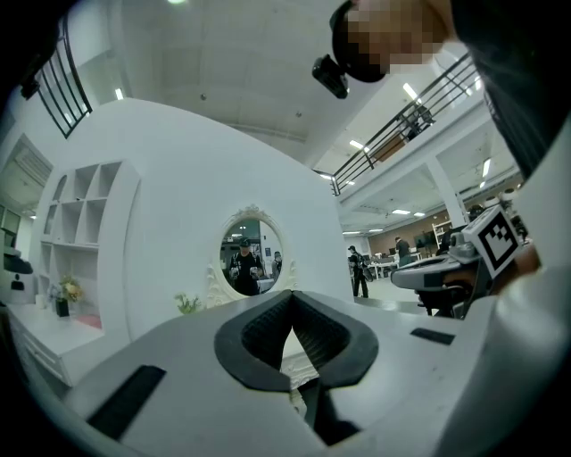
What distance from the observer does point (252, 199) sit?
3.518 feet

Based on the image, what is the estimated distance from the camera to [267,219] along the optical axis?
1026mm

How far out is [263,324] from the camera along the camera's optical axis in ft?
0.234

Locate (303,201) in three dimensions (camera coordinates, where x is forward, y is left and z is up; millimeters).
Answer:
(1273, -158, 248)

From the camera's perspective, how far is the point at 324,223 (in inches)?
50.83

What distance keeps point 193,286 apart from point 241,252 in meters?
0.404

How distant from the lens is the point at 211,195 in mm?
958

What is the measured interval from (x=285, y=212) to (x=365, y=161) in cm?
337.5

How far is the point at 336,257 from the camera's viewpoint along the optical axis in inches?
48.23

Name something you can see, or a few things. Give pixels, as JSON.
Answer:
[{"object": "mirror", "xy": [250, 260]}]

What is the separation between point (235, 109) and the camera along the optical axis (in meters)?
3.410

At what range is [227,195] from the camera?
3.306 ft

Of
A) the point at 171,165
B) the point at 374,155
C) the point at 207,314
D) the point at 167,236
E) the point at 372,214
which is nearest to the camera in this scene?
the point at 207,314

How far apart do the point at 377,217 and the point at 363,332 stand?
5903 mm

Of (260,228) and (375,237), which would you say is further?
(375,237)

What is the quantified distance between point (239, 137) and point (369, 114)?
471.2cm

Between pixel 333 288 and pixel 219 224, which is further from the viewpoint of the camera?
pixel 333 288

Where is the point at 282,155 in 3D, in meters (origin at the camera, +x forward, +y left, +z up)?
(1.379, 0.053, 0.783)
